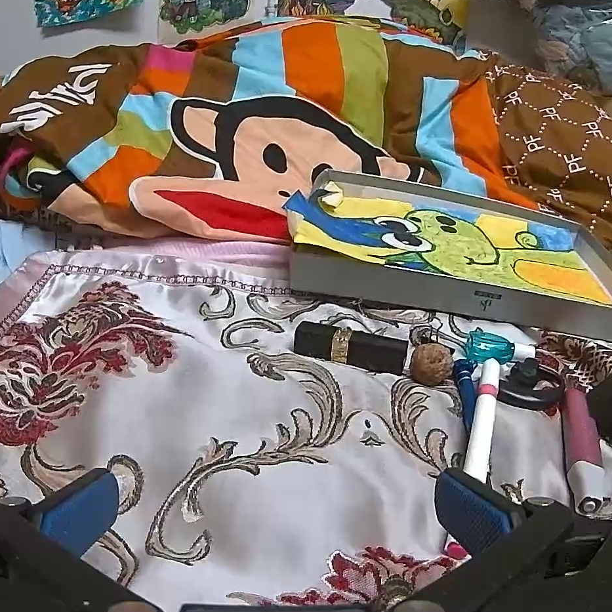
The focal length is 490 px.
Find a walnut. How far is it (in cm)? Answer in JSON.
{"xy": [430, 363], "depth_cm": 31.2}
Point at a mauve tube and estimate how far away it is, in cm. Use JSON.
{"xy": [581, 441], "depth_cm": 25.1}
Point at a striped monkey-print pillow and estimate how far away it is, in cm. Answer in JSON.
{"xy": [245, 132], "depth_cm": 59.0}
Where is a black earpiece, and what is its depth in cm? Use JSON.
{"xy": [530, 385], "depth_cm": 31.2}
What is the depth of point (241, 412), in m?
0.275
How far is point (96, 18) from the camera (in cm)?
108.2
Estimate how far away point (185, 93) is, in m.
0.590
